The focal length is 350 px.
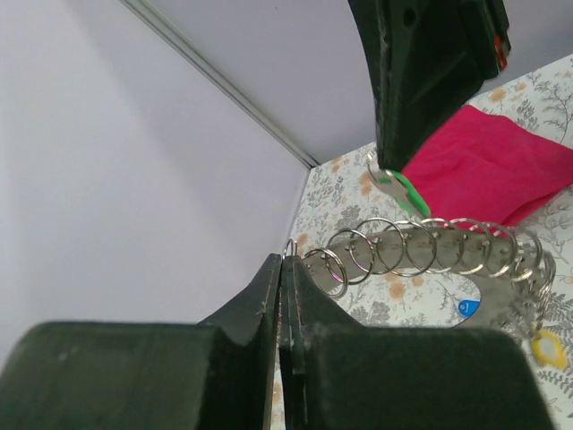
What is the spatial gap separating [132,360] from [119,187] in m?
0.739

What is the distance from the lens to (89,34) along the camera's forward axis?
0.714 meters

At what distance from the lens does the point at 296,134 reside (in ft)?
3.337

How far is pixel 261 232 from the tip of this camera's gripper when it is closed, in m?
0.768

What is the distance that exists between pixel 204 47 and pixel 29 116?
0.428 m

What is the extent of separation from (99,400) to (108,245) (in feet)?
2.322

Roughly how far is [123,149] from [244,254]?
0.362 metres

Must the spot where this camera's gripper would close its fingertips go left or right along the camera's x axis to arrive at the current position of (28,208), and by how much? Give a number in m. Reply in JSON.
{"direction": "left", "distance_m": 0.438}

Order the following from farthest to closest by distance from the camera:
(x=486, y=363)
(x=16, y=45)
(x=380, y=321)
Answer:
(x=16, y=45) > (x=380, y=321) > (x=486, y=363)

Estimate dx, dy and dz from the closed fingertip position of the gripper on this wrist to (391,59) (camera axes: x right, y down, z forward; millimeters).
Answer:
(60, -106, 41)

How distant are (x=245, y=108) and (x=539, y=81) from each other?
2.177ft

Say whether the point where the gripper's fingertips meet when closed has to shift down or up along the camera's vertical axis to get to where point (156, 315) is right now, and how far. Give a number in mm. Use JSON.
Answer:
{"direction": "down", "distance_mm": 172}

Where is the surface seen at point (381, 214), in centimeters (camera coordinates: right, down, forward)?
(19.1, -1.0, 71.6)

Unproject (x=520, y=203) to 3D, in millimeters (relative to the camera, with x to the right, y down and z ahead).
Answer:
(324, -22, 482)

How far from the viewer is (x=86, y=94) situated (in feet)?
2.245

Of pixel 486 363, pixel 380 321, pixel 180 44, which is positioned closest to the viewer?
pixel 486 363

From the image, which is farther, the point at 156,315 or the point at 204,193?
the point at 204,193

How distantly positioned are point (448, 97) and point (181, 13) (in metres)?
0.796

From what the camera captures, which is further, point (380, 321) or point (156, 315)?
point (156, 315)

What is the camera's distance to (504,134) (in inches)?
22.64

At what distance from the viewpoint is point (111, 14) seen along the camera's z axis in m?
0.755

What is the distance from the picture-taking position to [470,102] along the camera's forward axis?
2.306 feet

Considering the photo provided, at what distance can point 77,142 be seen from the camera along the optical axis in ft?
2.151

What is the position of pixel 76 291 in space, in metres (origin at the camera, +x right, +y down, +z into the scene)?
(-0.372, 0.126, 0.605)

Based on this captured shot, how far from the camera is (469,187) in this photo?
56.2 cm

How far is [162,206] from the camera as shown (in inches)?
29.31
